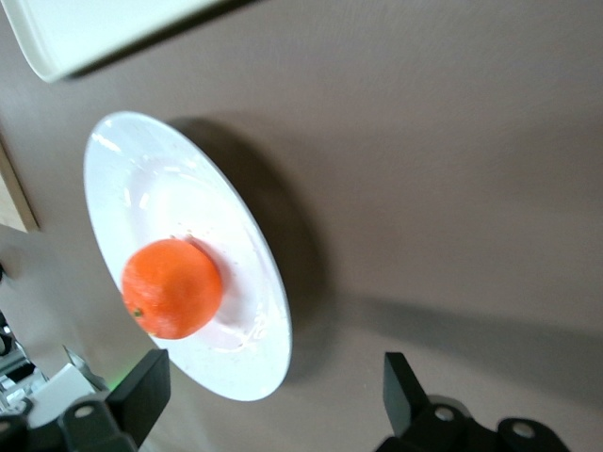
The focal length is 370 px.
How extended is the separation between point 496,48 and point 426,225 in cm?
7.6

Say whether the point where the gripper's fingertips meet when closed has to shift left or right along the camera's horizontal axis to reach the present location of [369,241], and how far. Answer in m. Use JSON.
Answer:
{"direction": "right", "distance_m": 0.046}

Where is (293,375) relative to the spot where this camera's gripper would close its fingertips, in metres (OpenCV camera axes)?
(0.003, 0.056, 0.120)

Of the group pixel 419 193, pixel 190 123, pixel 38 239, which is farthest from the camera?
pixel 38 239

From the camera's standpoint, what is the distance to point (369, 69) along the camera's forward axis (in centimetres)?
15.9

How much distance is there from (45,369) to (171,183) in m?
1.119

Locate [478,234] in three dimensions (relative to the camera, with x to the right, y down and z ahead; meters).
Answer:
(0.075, 0.003, 0.157)

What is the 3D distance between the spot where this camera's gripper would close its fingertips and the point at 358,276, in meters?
0.068

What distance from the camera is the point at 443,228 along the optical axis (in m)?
0.165

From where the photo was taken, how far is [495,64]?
0.428 ft

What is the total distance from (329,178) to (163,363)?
117mm

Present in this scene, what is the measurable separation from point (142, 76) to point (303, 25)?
0.480ft

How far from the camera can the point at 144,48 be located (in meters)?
0.246

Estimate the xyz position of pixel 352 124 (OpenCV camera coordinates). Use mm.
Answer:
(23, -49, 174)

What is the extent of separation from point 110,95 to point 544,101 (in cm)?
30.1

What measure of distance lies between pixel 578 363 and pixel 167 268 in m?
0.236

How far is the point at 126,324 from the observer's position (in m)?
0.473

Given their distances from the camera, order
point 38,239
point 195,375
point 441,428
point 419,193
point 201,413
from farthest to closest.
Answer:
point 38,239, point 201,413, point 195,375, point 419,193, point 441,428

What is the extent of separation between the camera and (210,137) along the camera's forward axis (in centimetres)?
23.9

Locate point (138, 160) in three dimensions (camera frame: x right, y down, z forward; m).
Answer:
(-0.121, -0.049, 0.266)

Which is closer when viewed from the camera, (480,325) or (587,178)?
(587,178)

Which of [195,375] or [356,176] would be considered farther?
[195,375]

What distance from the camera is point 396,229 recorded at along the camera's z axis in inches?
7.10

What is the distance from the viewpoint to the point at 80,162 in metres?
0.375

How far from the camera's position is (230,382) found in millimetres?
287

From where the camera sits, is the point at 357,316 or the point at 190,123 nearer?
the point at 357,316

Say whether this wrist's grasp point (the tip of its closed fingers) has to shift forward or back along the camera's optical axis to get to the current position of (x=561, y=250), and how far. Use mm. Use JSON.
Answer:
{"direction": "back", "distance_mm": 24}
